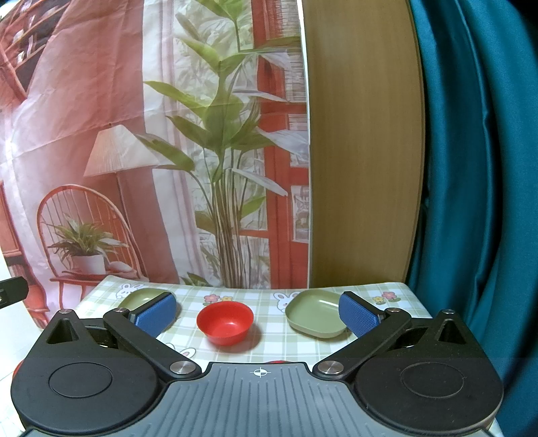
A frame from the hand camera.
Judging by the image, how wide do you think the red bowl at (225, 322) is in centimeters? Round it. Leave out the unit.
11
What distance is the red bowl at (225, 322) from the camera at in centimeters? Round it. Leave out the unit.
53
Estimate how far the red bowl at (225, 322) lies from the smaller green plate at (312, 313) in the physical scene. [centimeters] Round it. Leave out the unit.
20
